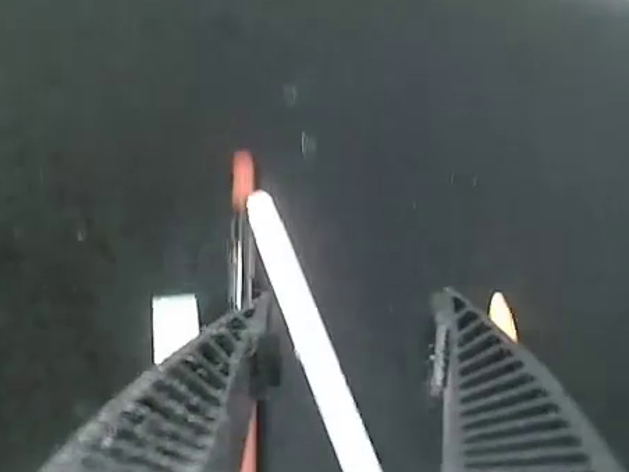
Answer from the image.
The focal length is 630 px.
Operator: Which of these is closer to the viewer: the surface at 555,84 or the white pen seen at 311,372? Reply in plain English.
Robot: Of the surface at 555,84 and the white pen seen at 311,372, the lower depth value goes to the white pen seen at 311,372.
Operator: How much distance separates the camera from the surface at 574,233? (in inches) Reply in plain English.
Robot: The depth of the surface at 574,233 is 11.1 in.
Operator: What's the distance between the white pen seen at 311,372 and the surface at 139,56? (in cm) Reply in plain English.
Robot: Going straight from the white pen seen at 311,372 to the surface at 139,56 covers 17.0 cm.
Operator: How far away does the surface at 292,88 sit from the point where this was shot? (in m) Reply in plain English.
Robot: The camera is separated from the surface at 292,88 by 0.302 m.
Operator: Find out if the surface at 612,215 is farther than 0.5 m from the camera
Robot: no
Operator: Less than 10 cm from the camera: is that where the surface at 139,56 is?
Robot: no
